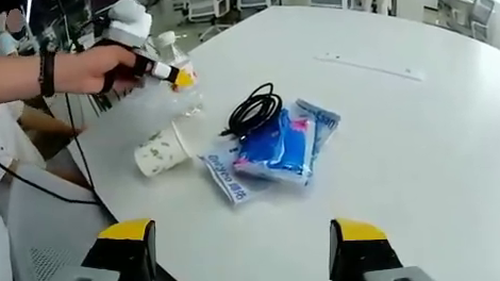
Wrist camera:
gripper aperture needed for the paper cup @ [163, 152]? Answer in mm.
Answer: 54
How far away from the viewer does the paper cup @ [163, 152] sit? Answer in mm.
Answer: 323
